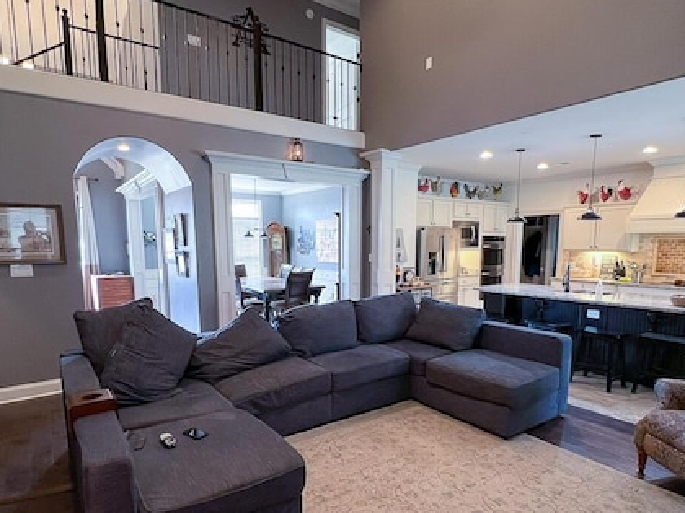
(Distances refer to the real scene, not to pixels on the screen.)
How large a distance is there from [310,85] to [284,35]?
79cm

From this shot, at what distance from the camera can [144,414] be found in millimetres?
2364

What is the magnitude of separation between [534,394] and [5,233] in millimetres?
4670

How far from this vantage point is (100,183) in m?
8.12

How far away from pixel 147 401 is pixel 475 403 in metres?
2.33

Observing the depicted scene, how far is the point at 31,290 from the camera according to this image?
3.97 meters

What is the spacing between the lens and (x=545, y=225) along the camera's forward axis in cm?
823

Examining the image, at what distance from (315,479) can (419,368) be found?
1.50 m

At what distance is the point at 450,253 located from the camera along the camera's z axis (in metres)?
7.88

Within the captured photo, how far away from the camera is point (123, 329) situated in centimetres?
286

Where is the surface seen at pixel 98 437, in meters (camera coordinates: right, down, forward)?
(-0.98, 0.73, 1.64)

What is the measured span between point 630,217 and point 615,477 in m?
5.32

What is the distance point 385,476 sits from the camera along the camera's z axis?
97.3 inches

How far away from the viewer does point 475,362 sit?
3.42 metres

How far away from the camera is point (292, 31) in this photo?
6989mm

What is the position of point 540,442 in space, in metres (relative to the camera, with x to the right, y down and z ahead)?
(1.47, 1.39, 2.94)

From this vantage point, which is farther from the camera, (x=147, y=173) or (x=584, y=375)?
(x=147, y=173)

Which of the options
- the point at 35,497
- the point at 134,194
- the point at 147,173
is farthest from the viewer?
the point at 134,194

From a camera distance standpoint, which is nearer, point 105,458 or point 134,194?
point 105,458

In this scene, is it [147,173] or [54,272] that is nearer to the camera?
[54,272]

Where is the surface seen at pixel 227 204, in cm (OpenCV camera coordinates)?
(-132, -56, 500)

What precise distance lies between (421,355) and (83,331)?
262 cm

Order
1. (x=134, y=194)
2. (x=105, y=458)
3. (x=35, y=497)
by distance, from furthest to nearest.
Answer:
(x=134, y=194) → (x=35, y=497) → (x=105, y=458)
